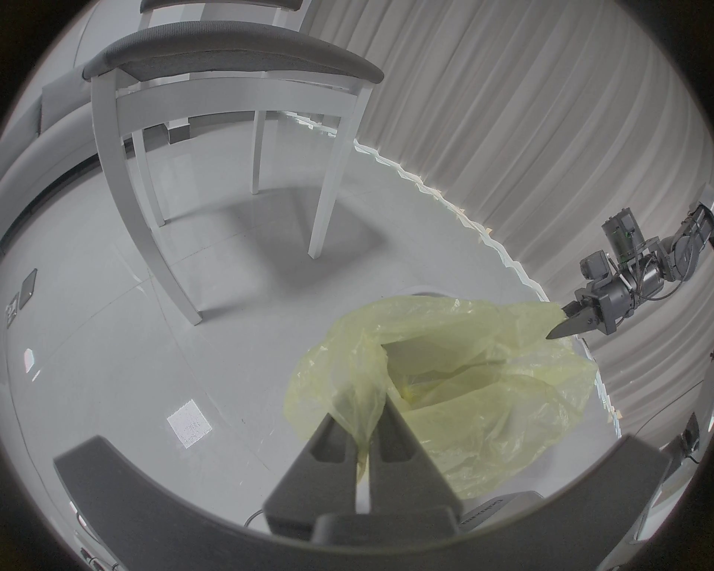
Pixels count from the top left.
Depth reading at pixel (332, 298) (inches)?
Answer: Around 18.4in.
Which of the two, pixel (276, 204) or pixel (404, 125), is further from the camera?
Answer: That would be pixel (404, 125).
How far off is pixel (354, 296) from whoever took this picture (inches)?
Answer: 19.4in, roughly.
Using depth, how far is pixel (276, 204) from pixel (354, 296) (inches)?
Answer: Around 16.8in, point to point.
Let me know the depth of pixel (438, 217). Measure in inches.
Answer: Maybe 39.4in.
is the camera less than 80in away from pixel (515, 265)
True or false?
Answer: true
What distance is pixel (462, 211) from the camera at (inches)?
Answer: The camera is 45.4in from pixel (462, 211).
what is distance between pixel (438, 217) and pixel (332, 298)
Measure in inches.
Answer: About 33.7in, straight-line.
